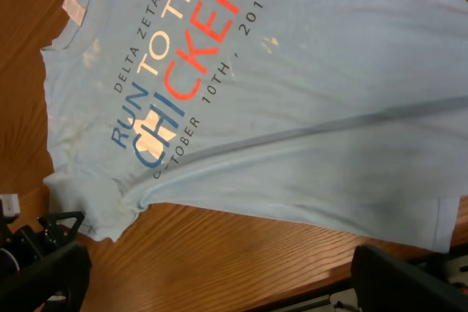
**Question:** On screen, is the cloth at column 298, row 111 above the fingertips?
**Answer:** Yes

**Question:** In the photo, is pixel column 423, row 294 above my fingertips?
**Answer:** No

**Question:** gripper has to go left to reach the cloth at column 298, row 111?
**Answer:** No

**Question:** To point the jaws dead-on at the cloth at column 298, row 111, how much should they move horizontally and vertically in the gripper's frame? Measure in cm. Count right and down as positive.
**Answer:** (9.7, 2.6)

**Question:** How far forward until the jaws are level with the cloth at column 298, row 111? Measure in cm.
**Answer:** 27.5

